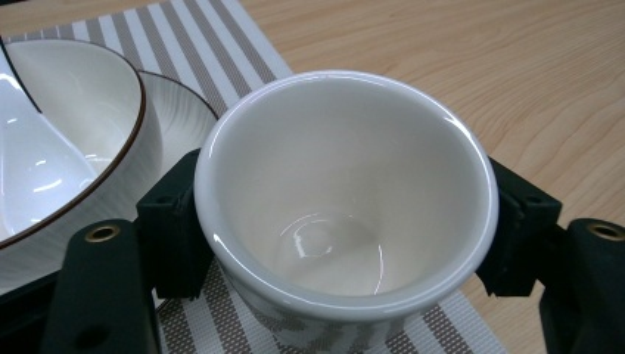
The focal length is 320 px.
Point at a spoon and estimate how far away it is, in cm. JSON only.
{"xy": [46, 171], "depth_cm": 15.0}
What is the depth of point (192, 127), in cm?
19.8
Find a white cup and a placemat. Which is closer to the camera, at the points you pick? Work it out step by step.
White cup: pixel (348, 202), depth: about 12.4 cm
Placemat: pixel (193, 40), depth: about 28.0 cm
Depths: 12.4 < 28.0
Closer to the camera: white cup
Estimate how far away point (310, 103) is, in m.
0.10
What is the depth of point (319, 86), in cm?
9.6
